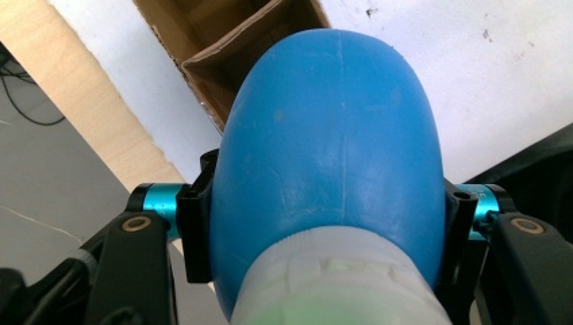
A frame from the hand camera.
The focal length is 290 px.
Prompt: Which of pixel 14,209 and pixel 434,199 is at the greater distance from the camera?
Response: pixel 14,209

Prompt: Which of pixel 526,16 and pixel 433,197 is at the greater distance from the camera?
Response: pixel 526,16

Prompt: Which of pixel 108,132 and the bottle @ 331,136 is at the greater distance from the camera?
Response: pixel 108,132

